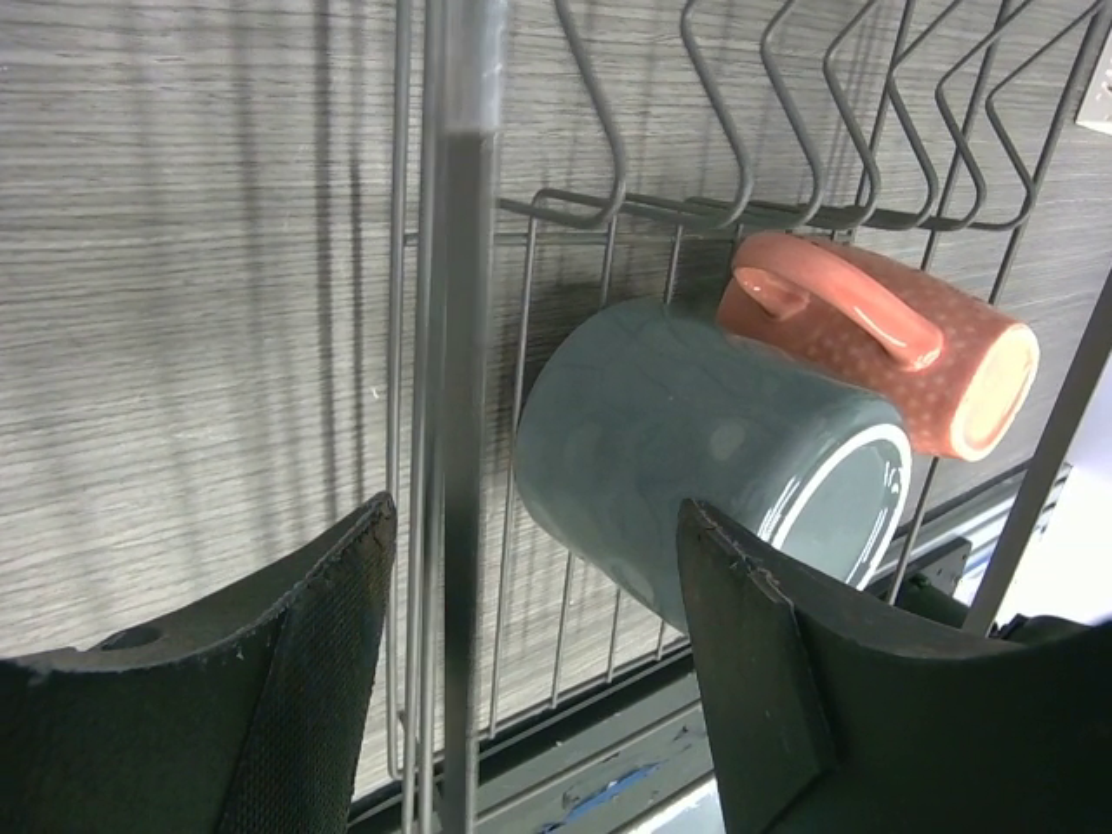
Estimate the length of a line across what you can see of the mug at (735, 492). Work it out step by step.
Physical span ≈ 11.6 cm
Opposite edges: (526, 401), (879, 555)
Apparent span = sqrt((879 - 526)^2 + (555 - 401)^2) = 385 px
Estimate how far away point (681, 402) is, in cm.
17.9
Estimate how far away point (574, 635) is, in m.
0.313
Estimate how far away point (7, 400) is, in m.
0.156
